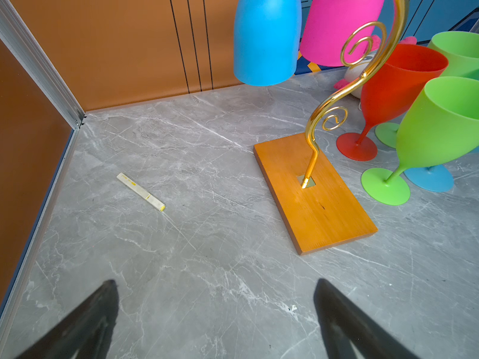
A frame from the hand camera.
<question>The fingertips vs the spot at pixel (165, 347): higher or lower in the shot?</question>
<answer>Higher</answer>
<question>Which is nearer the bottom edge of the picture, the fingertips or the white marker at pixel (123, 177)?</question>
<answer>The fingertips</answer>
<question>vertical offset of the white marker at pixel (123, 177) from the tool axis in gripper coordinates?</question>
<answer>Down 101 mm</answer>
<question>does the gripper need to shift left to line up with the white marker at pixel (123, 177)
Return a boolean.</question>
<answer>True</answer>
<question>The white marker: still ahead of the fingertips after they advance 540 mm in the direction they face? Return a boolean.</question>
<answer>False</answer>
